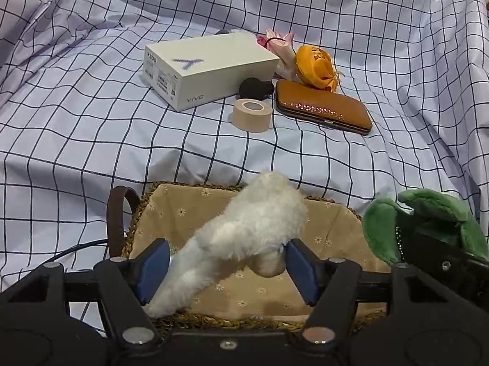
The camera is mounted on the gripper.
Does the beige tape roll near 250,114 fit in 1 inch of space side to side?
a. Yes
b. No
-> b
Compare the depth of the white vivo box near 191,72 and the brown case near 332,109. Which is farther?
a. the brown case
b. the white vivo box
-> a
